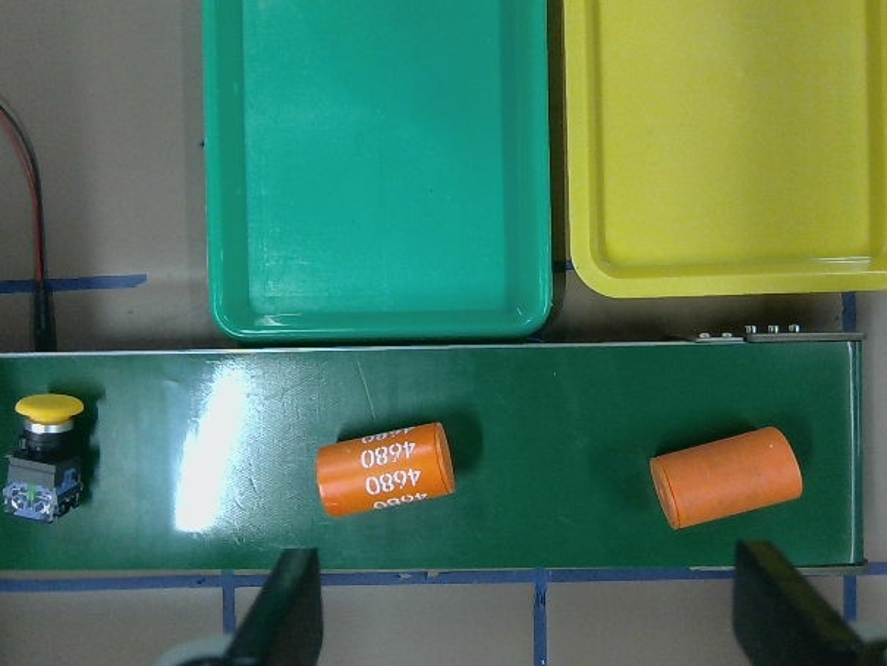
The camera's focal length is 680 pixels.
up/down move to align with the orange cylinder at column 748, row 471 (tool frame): Down 0.07 metres.
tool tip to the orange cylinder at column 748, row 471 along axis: 0.27 metres.
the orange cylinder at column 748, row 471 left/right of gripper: Right.
